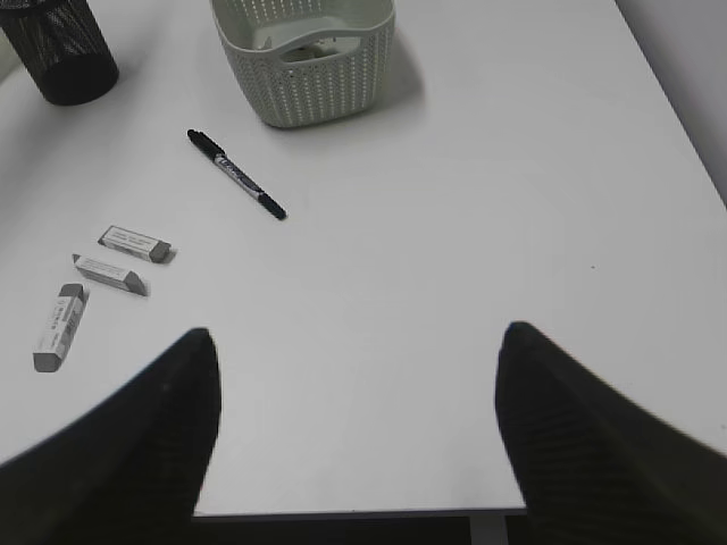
What's the camera depth reading for the basket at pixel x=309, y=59?
Answer:
About 0.48m
Tell me the along-axis distance from the gripper's tips to the eraser at pixel x=57, y=340.
Answer:
About 0.23m
Check whether the end effector's approach axis comes within 0.019m of the basket. (Y/N)
Answer:
N
Quick one: is the eraser at pixel x=57, y=340 leftward of the tool tip? (Y/N)
Answer:
Y
